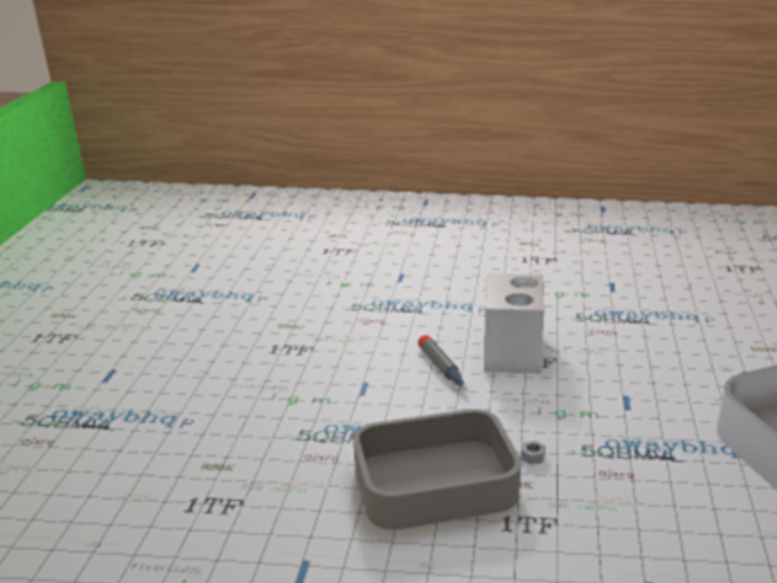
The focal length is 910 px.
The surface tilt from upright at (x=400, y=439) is 0 degrees.
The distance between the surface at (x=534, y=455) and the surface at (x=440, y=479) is 3.2 inches.
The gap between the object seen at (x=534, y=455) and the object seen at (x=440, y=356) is 3.8 inches.
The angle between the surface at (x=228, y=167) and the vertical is 0 degrees.
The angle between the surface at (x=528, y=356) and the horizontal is 90 degrees.
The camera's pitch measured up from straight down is 64 degrees.
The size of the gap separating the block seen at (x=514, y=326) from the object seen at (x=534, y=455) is 5.0 inches.
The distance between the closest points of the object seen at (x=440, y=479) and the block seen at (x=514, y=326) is 4.5 inches.
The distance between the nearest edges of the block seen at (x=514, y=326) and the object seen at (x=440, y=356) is 1.0 inches.
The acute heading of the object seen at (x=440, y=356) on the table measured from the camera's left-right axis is 69 degrees.
